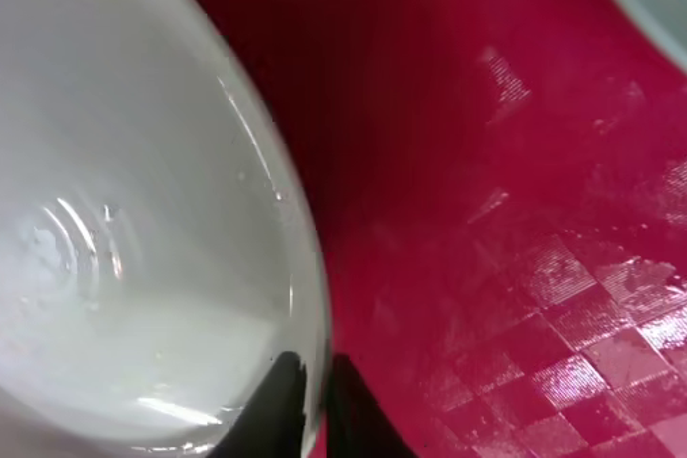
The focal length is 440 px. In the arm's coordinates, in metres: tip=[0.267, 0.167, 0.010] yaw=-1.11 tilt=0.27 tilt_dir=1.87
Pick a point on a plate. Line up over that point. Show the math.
Plate: pixel (103, 279)
Going straight down, the gripper lands at: (324, 340)
Error right in the picture ≈ -0.065 m
Error up in the picture ≈ 0.004 m
Picture right, in the arm's axes = (cos(yaw), sin(yaw)) = (cos(-1.11), sin(-1.11)) = (0.445, -0.896)
Picture up, in the arm's axes = (-sin(yaw), cos(yaw)) = (0.896, 0.445)
Move = error right × picture right + error up × picture up = -0.065 × (0.445, -0.896) + 0.004 × (0.896, 0.445) = (-0.025, 0.060) m
Goal = tip + move = (0.267, 0.167) + (-0.025, 0.060) = (0.242, 0.227) m
Length of the move = √((-0.025)² + 0.060²) = 0.065 m
Lined up to begin with (within 0.02 m)? 0.065 ≥ 0.02, so no
